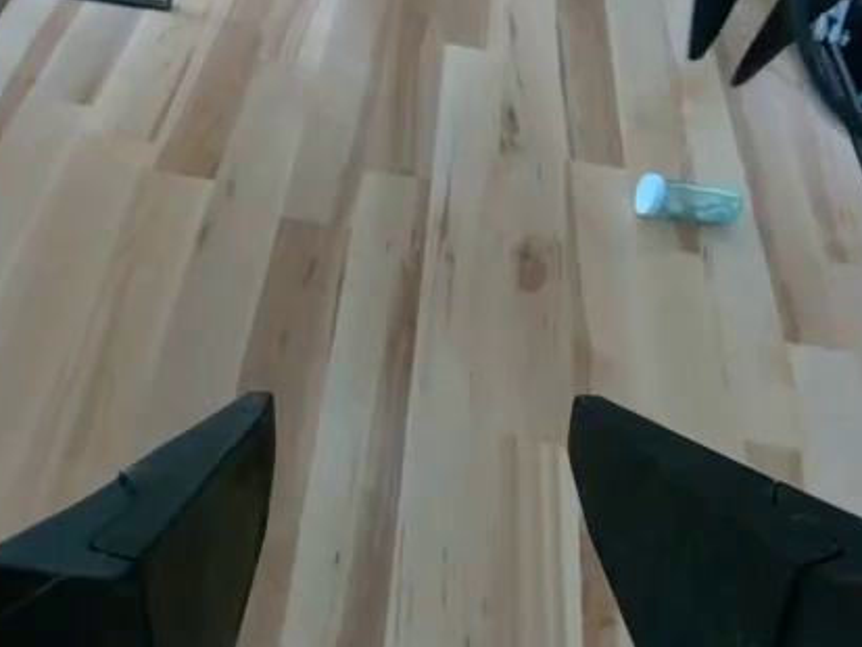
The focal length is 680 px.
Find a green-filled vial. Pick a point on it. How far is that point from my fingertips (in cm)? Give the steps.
Where the fingertips would meet: at (436, 428), depth ~ 11.0 cm
Green-filled vial: at (668, 199), depth ~ 42.9 cm
Ahead = object depth - fingertip depth = 42.9 - 11.0 = 31.9 cm
Right of the fingertips ~ 17.8 cm
Down from the fingertips ~ -9.0 cm
Straight-line distance = sqrt(ahead**2 + right**2 + down**2) = sqrt(31.9**2 + 17.8**2 + (-9.0)**2) = 37.6 cm
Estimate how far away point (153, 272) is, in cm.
37.3
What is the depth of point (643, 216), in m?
0.439
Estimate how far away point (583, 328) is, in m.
0.389
